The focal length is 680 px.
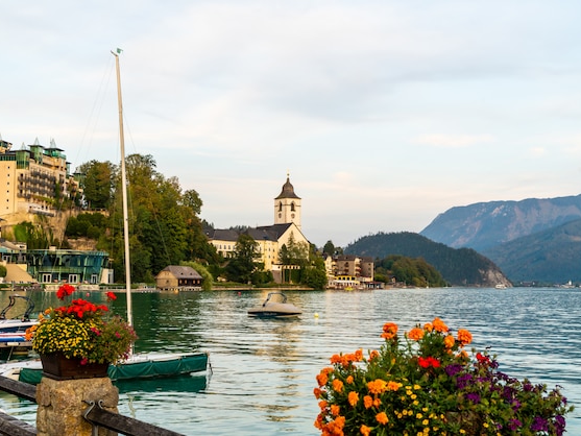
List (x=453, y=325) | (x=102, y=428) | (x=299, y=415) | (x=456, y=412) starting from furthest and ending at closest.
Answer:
(x=453, y=325) > (x=299, y=415) > (x=102, y=428) > (x=456, y=412)

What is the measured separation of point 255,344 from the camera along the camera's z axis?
4617 centimetres

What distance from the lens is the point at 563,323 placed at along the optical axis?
7571cm

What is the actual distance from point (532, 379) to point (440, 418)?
30.2 metres

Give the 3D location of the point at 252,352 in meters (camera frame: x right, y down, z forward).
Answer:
(-2.32, 8.29, 42.02)

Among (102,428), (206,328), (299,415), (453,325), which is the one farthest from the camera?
(453,325)

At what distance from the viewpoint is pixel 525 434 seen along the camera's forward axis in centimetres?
578

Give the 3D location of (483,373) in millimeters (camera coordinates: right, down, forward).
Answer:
(1697, 1372, 5992)

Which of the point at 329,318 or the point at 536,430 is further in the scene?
the point at 329,318

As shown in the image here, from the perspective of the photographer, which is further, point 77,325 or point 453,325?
point 453,325

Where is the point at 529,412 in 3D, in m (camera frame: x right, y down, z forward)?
(2.09, 1.71, 5.98)

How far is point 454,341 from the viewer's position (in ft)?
20.4

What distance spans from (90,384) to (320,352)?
117ft

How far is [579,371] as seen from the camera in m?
36.5

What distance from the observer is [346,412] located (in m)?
5.79

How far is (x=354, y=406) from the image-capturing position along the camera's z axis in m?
5.70

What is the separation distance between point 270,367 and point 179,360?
22.5 feet

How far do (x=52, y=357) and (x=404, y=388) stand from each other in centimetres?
439

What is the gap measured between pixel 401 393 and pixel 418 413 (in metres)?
0.21

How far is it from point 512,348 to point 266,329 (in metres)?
21.0

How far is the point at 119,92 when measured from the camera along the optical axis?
31.7 m

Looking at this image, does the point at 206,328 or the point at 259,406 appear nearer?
the point at 259,406

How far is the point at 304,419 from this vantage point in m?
23.3
